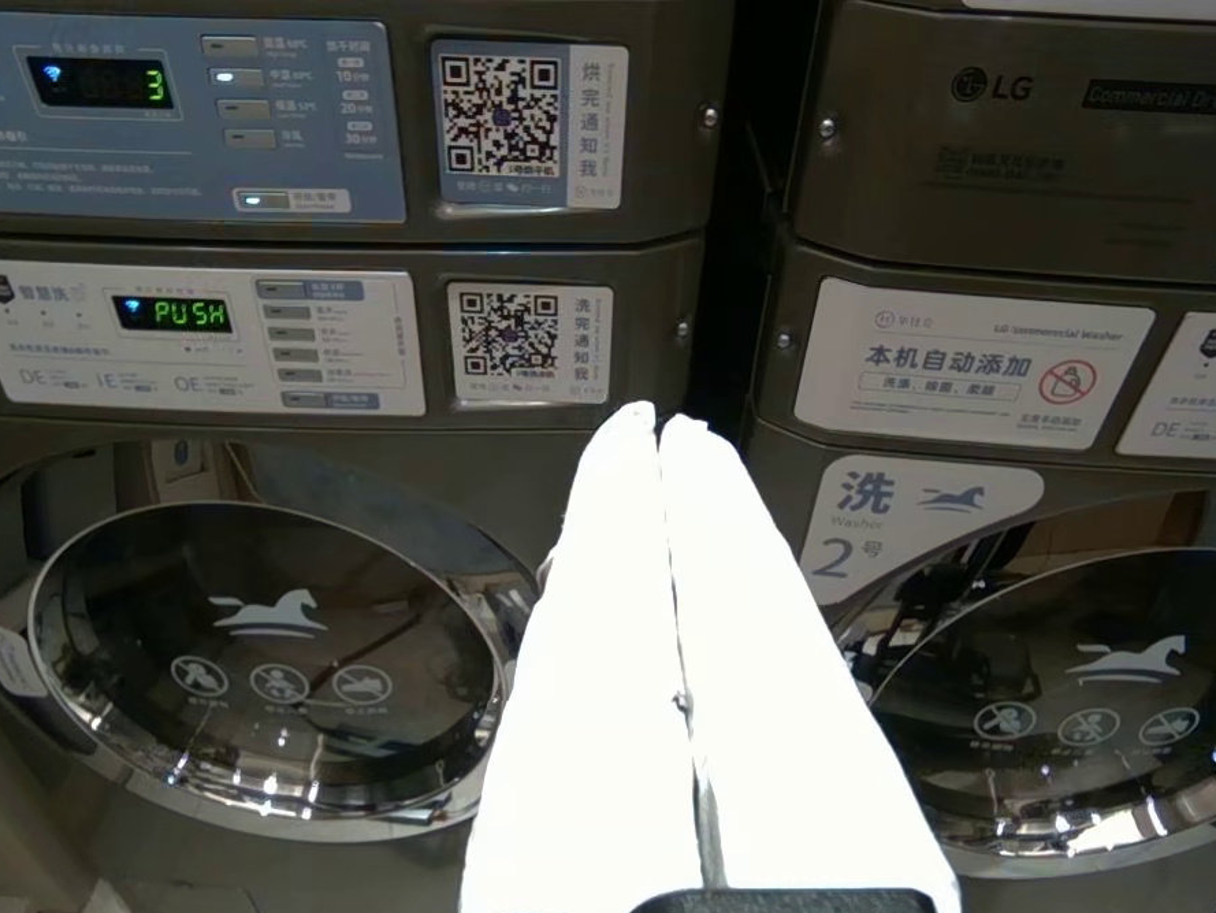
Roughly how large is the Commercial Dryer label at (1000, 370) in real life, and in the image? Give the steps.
Real size ≈ 19.6 cm
Opposite edges: (805, 351), (1122, 383)
Size in pixels = sqrt((1122 - 805)^2 + (383 - 351)^2) = 319 px
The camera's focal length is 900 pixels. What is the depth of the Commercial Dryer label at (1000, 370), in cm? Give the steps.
Depth = focal length * real size / size in pixels = 900 * 19.6 / 319 = 55.3 cm
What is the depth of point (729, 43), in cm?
47.5
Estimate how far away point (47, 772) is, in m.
0.961
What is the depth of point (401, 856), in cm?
98.3
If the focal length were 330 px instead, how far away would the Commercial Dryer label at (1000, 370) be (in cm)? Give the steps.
Depth = focal length * real size / size in pixels = 330 * 19.6 / 319 = 20.3 cm
